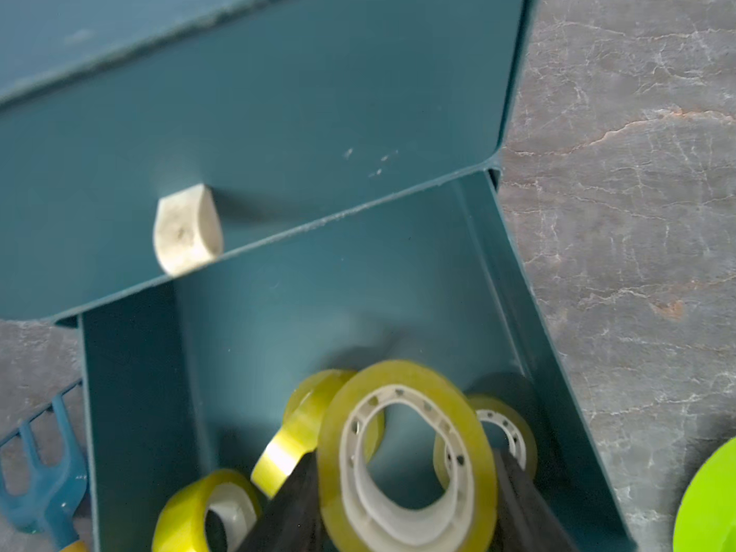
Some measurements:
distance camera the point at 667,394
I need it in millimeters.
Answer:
It's roughly 214 mm from the lens.
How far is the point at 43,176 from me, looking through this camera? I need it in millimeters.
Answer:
I'd say 77 mm.
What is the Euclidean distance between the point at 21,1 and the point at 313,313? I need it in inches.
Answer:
Looks like 5.7 in.
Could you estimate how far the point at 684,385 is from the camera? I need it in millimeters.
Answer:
Its depth is about 212 mm.
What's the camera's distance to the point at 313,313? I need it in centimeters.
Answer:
About 19.4 cm from the camera.
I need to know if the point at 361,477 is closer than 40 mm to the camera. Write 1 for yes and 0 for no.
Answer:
0
